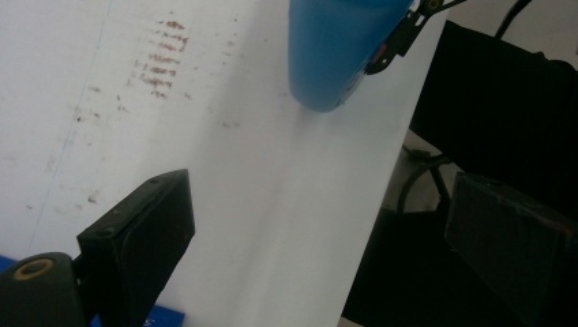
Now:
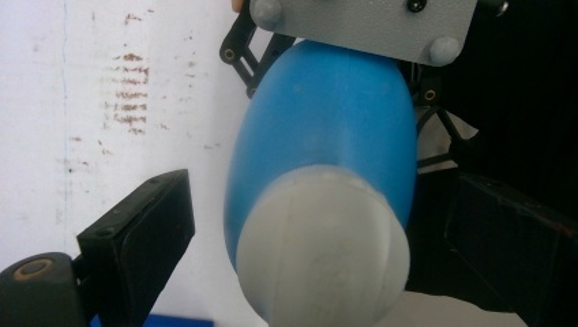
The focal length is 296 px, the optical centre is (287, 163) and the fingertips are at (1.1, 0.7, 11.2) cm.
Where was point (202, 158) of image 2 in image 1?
[217, 135]
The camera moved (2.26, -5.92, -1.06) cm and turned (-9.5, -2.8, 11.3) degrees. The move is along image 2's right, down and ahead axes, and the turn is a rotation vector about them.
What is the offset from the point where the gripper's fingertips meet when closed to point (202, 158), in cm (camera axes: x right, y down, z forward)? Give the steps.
Same point in image 1: (217, 135)
Lens distortion: small
With the camera's turn undone = (217, 135) rotated by (9.5, 2.8, -11.3) degrees = (221, 98)
Parallax in y = 98 - 158 = -60 px
Pixels from centre = 98 - 163 = -65 px
Depth = (focal length * move down - pixels from centre * move ahead) / parallax = (296 * (-5.92) - (-65) * (-1.06)) / (-60) = (-1752.32 - 68.9) / (-60) = -1821.22 / (-60) = 30.4 cm
Right of the camera = (x - centre x) * depth / focal length = (202 - 287) * 30.4 / 296 = -8.7 cm
Down from the camera = (y - centre y) * depth / focal length = (158 - 163) * 30.4 / 296 = -0.5 cm
From the fingertips = (right, down, depth) - fingertips = (-8.7, -0.5, 30.4) - (1.1, 0.7, 11.2) = (-9.8, -1.2, 19.2) cm
Is that point where the fingertips would close? no
